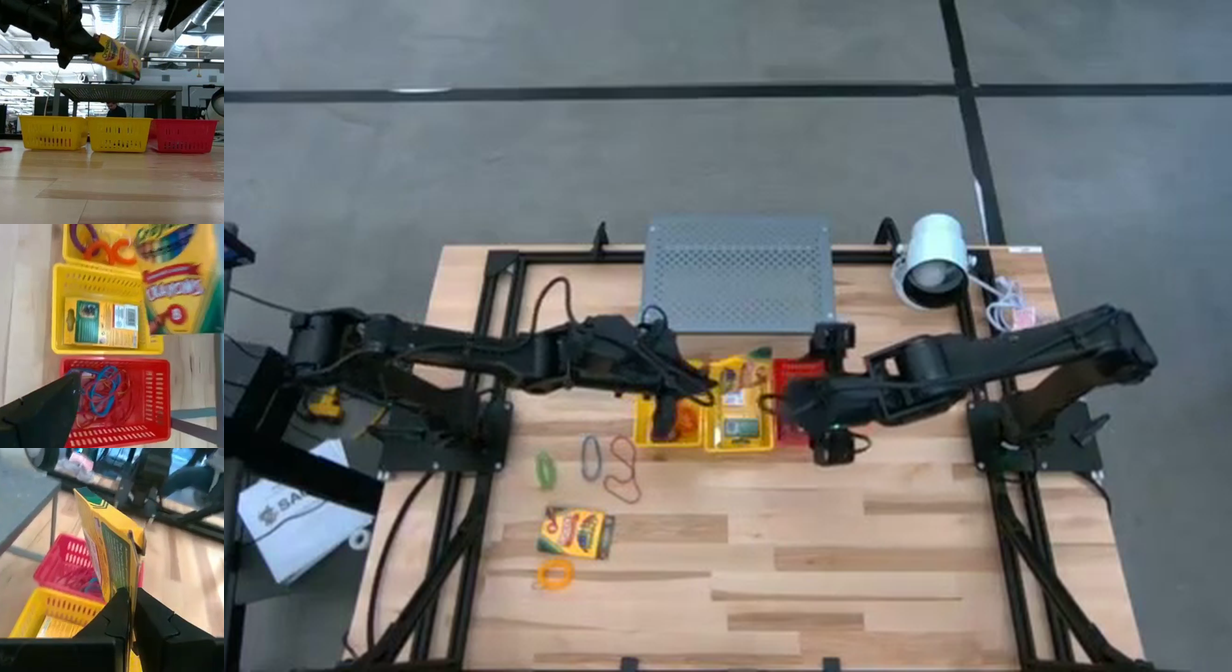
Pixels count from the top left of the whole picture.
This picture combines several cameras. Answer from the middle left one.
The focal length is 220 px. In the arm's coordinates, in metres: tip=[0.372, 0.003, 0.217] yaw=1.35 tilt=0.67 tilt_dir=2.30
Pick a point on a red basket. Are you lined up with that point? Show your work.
Red basket: at (155, 420)
Going straight down, the gripper lands at: (76, 381)
Error right in the image ≈ 0.114 m
Error up in the image ≈ -0.057 m
Image right, in the arm's axes = (cos(yaw), sin(yaw)) = (cos(1.35), sin(1.35)) = (0.219, 0.976)
Image up, in the arm's axes = (-sin(yaw), cos(yaw)) = (-0.976, 0.219)
Move = error right × image right + error up × image up = 0.114 × (0.219, 0.976) + (-0.057) × (-0.976, 0.219) = (0.081, 0.099) m
Goal = tip + move = (0.372, 0.003) + (0.081, 0.099) = (0.453, 0.102) m
Length of the move = √(0.081² + 0.099²) = 0.128 m
Lined up (within 0.02 m)? 0.128 ≥ 0.02, so no
